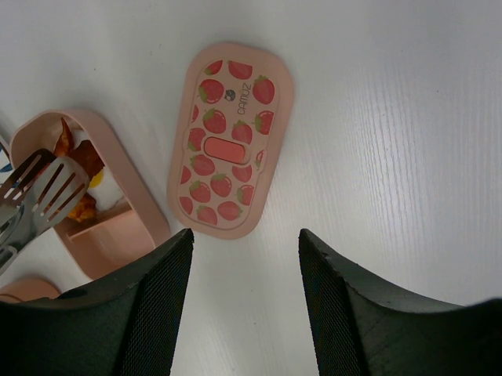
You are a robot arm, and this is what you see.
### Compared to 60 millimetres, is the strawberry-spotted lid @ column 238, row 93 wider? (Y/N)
Y.

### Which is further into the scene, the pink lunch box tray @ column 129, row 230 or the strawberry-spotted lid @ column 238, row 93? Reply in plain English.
When the pink lunch box tray @ column 129, row 230 and the strawberry-spotted lid @ column 238, row 93 are compared by camera distance, the farther is the pink lunch box tray.

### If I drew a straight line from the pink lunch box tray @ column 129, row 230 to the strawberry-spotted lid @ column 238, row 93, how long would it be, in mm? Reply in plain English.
Between the pink lunch box tray @ column 129, row 230 and the strawberry-spotted lid @ column 238, row 93, the distance is 198 millimetres.

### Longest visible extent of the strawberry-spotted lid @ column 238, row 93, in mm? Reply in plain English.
The actual length of the strawberry-spotted lid @ column 238, row 93 is close to 185 millimetres.

